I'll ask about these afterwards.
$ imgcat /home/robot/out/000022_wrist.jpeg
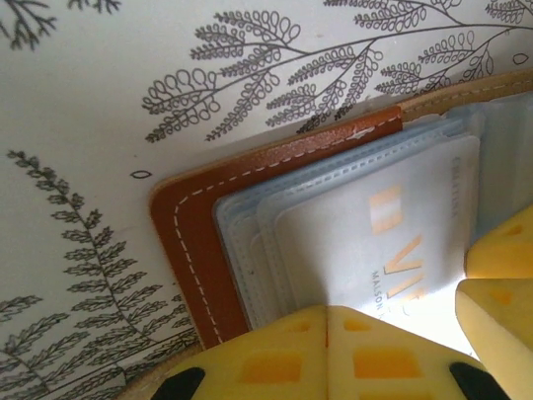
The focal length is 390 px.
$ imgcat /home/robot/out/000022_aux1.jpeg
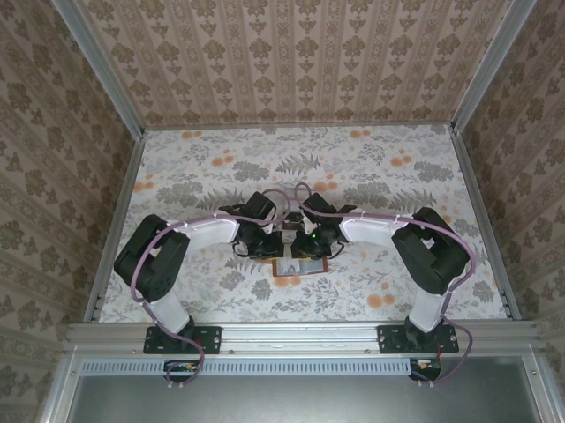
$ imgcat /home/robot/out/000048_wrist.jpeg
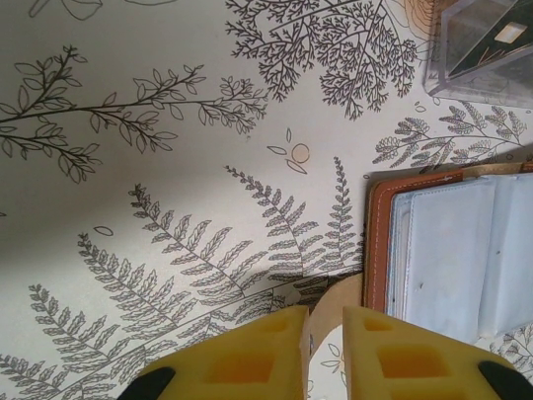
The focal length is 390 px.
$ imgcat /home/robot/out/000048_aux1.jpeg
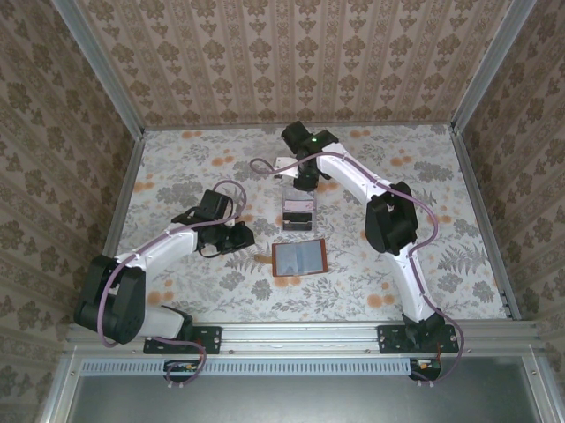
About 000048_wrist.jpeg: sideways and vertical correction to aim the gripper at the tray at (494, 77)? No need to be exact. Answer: right: 7 cm and up: 4 cm
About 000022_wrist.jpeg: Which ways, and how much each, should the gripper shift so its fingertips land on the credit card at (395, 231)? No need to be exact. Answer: right: 2 cm, up: 2 cm and forward: 1 cm
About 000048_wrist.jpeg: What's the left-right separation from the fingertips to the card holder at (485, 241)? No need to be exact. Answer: right: 8 cm
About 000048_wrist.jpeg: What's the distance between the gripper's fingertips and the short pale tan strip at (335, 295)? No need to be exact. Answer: 7 cm
